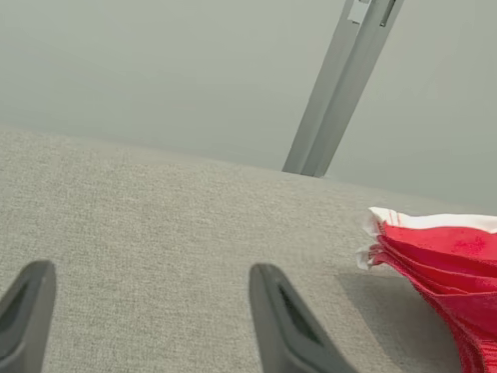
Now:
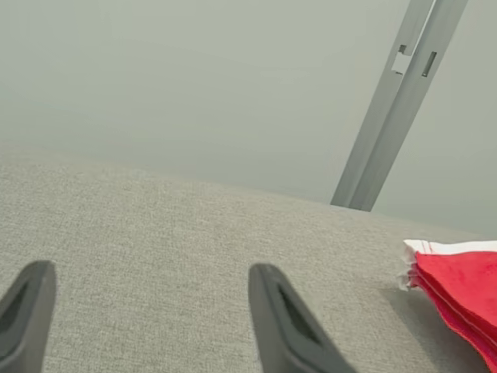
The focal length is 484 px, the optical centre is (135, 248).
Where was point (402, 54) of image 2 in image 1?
[359, 1]
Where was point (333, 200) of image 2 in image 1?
[287, 161]
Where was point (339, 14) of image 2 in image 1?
out of view
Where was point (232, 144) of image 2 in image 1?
[177, 103]
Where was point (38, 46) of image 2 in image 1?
out of view
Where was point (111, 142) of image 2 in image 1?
[44, 103]
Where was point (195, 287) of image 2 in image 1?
[112, 286]
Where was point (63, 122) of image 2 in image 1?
out of view
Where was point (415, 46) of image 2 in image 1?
out of view
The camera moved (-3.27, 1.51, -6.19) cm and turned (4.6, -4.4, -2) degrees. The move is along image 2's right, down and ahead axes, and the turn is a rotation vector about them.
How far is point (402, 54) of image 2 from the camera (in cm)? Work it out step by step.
Same point in image 1: (359, 1)
Lens distortion: small
Without the rotation = (359, 1) rotated by (-4.6, 4.4, 2) degrees = (405, 48)
Parallax in y = 48 − 54 = -6 px, too small to triangulate
Depth by eye ≈ 68.5 cm
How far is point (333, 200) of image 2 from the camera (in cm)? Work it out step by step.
Same point in image 1: (287, 161)
Lens distortion: small
Without the rotation = (287, 161) rotated by (-4.6, 4.4, 2) degrees = (329, 205)
Parallax in y = 205 − 200 = 5 px, too small to triangulate
Depth by eye ≈ 80.2 cm
